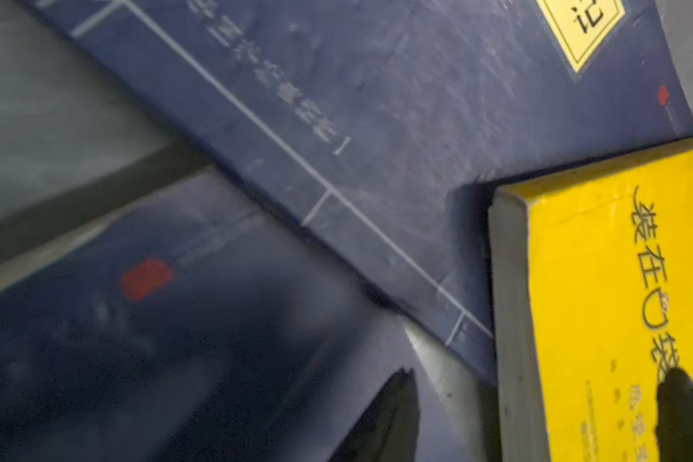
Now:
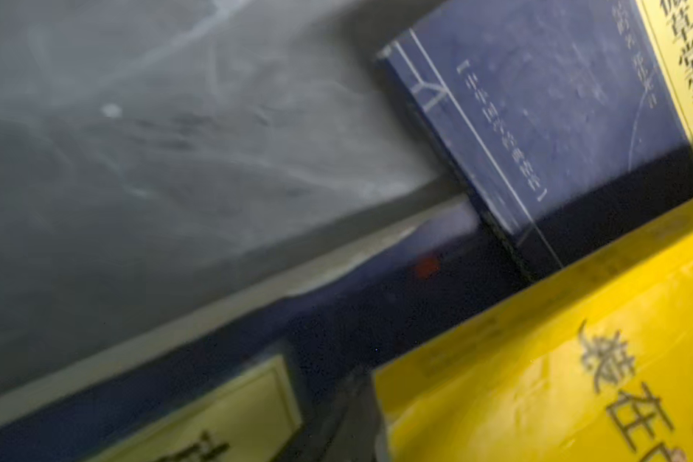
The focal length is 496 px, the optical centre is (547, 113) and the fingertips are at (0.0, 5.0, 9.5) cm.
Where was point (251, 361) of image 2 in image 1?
out of view
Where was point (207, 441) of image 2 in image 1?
out of view
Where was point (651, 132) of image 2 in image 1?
[507, 41]
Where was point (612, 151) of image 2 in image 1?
[452, 72]
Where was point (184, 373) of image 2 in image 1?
out of view
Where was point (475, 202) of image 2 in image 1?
[225, 171]
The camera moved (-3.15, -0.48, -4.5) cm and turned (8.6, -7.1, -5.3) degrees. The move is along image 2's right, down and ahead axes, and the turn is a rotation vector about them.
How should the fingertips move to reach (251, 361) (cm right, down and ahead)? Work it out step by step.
Same point in image 1: out of view, so can't triangulate
Depth ≈ 11.2 cm
Right of the camera ≈ -6.7 cm
Down from the camera ≈ 5.3 cm
From the fingertips = (right, down, depth) - fingertips = (-6.7, 5.3, 11.2) - (0.0, 5.0, 9.5) = (-6.7, 0.3, 1.7) cm
If I closed now, would that point be between the fingertips? no
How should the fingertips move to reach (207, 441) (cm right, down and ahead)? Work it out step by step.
Same point in image 1: out of view, so can't triangulate
Depth ≈ 10.5 cm
Right of the camera ≈ -7.2 cm
Down from the camera ≈ 6.5 cm
From the fingertips = (right, down, depth) - fingertips = (-7.2, 6.5, 10.5) - (0.0, 5.0, 9.5) = (-7.2, 1.5, 1.0) cm
If I closed now, would that point be between the fingertips? no
